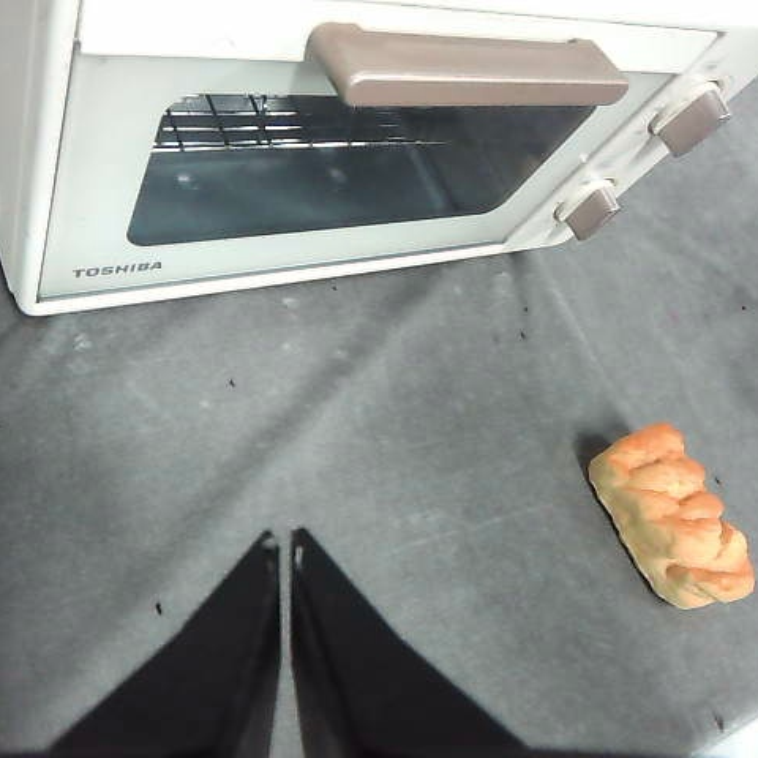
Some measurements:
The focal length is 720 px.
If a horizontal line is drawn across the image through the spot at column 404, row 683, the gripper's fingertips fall above it.
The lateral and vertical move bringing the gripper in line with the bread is 21.6cm right and 15.1cm down.
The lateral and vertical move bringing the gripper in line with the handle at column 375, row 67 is 2.7cm right and 8.5cm up.
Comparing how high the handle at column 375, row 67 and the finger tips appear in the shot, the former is higher.
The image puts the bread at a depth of 38.6cm.
